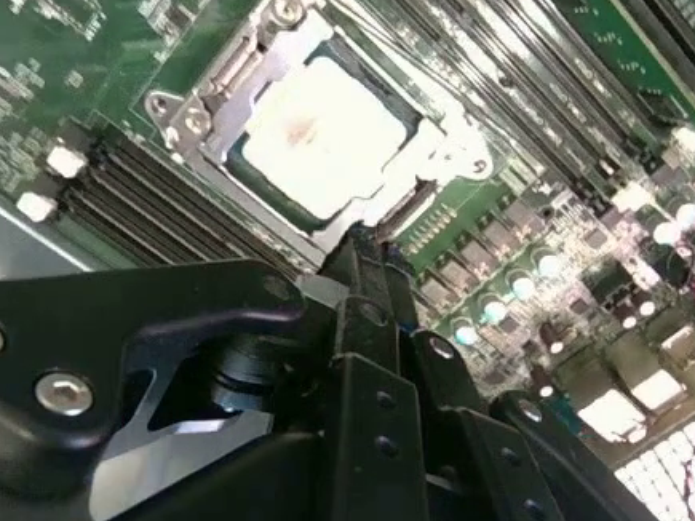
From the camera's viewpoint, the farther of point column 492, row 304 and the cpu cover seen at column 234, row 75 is point column 492, row 304.
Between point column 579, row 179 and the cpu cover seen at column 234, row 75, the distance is 4.8 inches.
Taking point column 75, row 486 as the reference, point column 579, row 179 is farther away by 6.1 inches.
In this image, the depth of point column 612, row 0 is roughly 6.7 inches.
